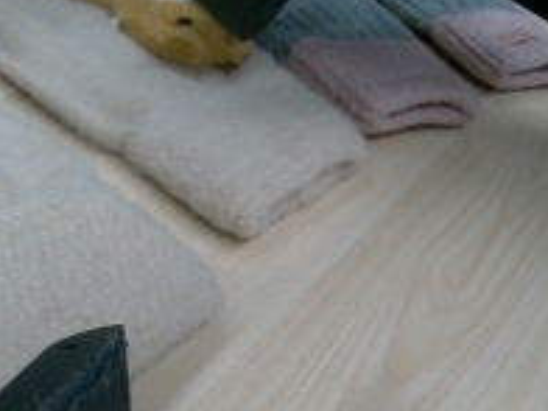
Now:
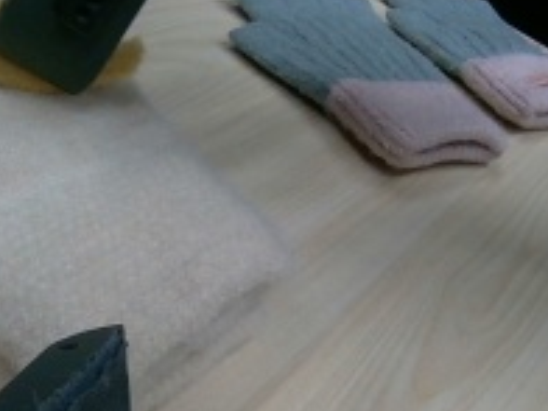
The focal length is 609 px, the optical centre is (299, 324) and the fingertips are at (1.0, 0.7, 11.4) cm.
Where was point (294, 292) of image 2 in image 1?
[255, 271]
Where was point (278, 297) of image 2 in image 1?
[236, 277]
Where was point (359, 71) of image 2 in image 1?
[322, 29]
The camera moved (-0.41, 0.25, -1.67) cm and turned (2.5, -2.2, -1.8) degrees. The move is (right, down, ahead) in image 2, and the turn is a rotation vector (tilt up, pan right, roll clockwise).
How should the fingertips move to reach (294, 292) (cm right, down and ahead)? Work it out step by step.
Same point in image 1: (255, 271)
Lens distortion: small
Corrected for the turn = (255, 271) rotated by (-2.5, 2.2, 1.8) degrees = (280, 297)
Disparity in x = 280 - 294 = -14 px
Pixels from centre = 280 - 299 = -19 px
Depth = (focal length * move right - pixels from centre * move ahead) / disparity = (609 * (-0.41) - (-19) * (-1.67)) / (-14) = (-249.69 - 31.73) / (-14) = -281.42 / (-14) = 20.1 cm
Right of the camera = (x - centre x) * depth / focal length = (294 - 299) * 20.1 / 609 = -0.2 cm
Down from the camera = (y - centre y) * depth / focal length = (292 - 324) * 20.1 / 609 = -1.1 cm
From the fingertips = (right, down, depth) - fingertips = (-0.2, -1.1, 20.1) - (1.0, 0.7, 11.4) = (-1.2, -1.8, 8.7) cm
Between the fingers? no
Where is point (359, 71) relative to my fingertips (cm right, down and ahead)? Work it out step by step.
Same point in image 1: (322, 29)
Lens distortion: small
Corrected for the turn = (322, 29) rotated by (-2.5, 2.2, 1.8) degrees = (353, 62)
Disparity in y = 62 - 71 = -9 px, too small to triangulate
Depth: about 29.2 cm
Right of the camera = (x - centre x) * depth / focal length = (359 - 299) * 29.2 / 609 = 2.9 cm
Down from the camera = (y - centre y) * depth / focal length = (71 - 324) * 29.2 / 609 = -12.1 cm
From the fingertips = (right, down, depth) - fingertips = (2.9, -12.1, 29.2) - (1.0, 0.7, 11.4) = (1.9, -12.8, 17.8) cm
Between the fingers? no
